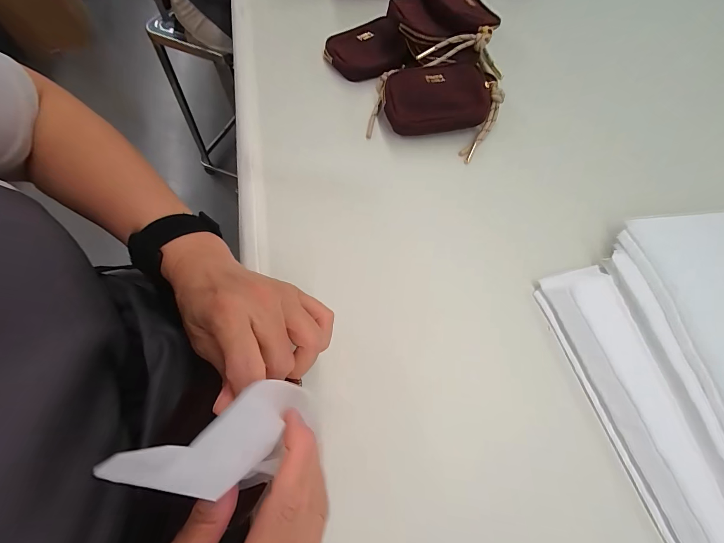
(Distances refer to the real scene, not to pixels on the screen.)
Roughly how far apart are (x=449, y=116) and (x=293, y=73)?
8.95 inches

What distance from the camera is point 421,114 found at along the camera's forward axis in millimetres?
351

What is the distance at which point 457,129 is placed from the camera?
1.199 feet

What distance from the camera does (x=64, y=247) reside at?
0.196m

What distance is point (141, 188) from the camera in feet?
0.867

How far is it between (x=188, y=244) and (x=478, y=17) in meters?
0.442

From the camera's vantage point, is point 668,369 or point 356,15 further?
point 356,15

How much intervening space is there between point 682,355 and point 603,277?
82 millimetres

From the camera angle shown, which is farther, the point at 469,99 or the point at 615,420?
the point at 469,99

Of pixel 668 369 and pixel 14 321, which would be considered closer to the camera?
pixel 14 321

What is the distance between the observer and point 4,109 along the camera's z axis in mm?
215

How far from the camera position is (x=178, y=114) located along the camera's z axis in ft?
7.666

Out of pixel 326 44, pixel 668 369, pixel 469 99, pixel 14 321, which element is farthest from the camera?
pixel 326 44

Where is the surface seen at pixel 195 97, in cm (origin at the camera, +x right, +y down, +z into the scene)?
(-77.8, -81.2, 145.1)

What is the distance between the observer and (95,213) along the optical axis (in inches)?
10.06

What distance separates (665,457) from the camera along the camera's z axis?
23.2 cm

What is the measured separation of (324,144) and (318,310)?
22.9 centimetres

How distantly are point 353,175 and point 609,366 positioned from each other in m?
0.311

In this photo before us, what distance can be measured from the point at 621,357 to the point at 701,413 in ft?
0.200

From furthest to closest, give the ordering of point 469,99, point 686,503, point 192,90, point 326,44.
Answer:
1. point 192,90
2. point 326,44
3. point 469,99
4. point 686,503

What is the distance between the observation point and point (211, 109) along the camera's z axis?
1.484m

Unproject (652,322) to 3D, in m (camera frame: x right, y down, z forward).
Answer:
(0.252, 0.044, 0.270)

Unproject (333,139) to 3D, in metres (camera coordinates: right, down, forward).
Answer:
(-0.034, -0.158, 0.372)
